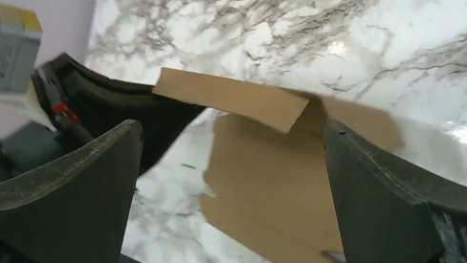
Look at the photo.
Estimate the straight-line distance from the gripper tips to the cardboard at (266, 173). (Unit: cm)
20.9
